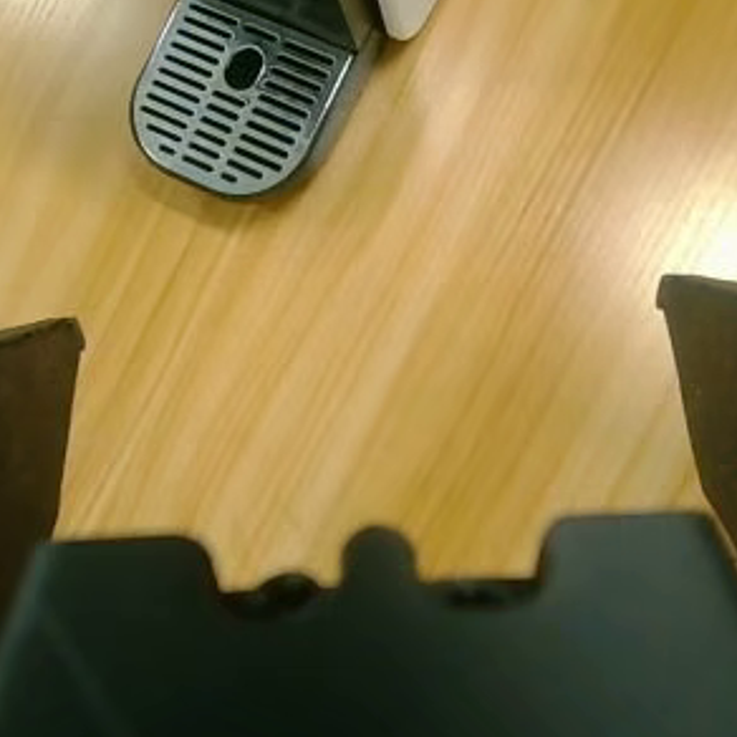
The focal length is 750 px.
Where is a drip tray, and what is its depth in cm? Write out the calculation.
Pixel: (243, 97)
Endpoints: (144, 66), (327, 139)
Apparent span = √((327 − 144)² + (139 − 66)²) = 197 px
Real span ≈ 8.6 cm
Depth = focal length × real span / apparent span = 750 × 8.6 / 197 = 32.7 cm
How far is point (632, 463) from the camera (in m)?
0.291
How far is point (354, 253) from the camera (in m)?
0.320
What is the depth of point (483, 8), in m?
0.322
